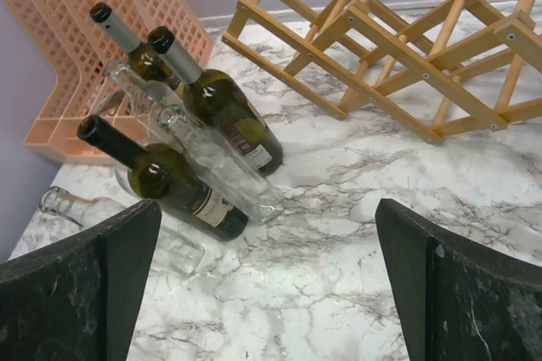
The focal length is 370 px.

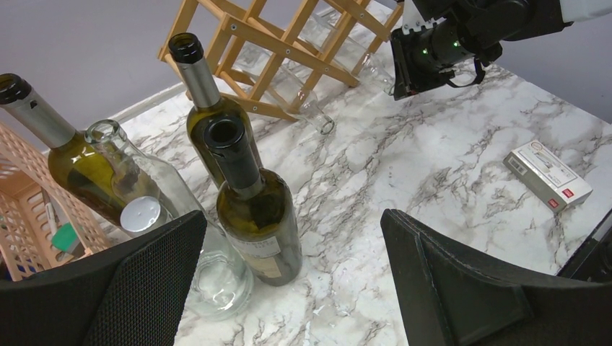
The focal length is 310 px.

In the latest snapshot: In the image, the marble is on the right.
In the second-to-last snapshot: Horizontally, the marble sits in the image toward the right.
